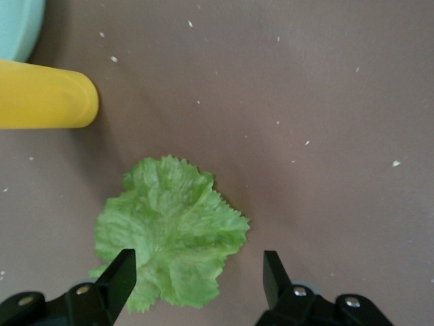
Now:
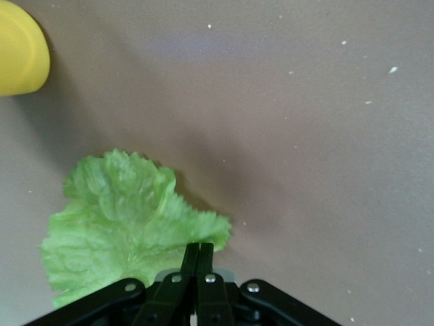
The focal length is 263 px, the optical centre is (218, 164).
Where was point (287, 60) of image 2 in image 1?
[244, 127]
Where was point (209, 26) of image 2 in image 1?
[199, 101]
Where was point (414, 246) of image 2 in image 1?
[330, 270]
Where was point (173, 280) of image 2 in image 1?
on the gripper
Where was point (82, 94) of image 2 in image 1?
[113, 132]
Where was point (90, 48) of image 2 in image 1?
[124, 104]
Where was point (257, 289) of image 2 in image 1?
on the gripper
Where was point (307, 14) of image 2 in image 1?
[257, 102]
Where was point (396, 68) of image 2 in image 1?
[311, 140]
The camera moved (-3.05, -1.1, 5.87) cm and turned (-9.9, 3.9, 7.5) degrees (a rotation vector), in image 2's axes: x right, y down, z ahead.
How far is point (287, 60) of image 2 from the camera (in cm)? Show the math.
Match in image 1: (244, 127)
Lens distortion: small
Corrected for the turn = (244, 127) rotated by (9.9, -3.9, -7.5) degrees = (218, 77)
Disparity in x = 218 − 287 = -69 px
Pixels from centre = 218 − 218 = 0 px
Depth = (focal length × move right − pixels from centre × move ahead) ÷ disparity = (263 × (-3.05) − 0 × 5.87) ÷ (-69) = (-802.15 − 0) ÷ (-69) = -802.15 ÷ (-69) = 11.6 cm
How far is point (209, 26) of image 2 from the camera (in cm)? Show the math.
Match in image 1: (199, 101)
Lens distortion: small
Corrected for the turn = (199, 101) rotated by (9.9, -3.9, -7.5) degrees = (167, 54)
Disparity in x = 167 − 209 = -42 px
Pixels from centre = 167 − 218 = -51 px
Depth = (focal length × move right − pixels from centre × move ahead) ÷ disparity = (263 × (-3.05) − (-51) × 5.87) ÷ (-42) = (-802.15 − (-299.37)) ÷ (-42) = -502.78 ÷ (-42) = 12.0 cm
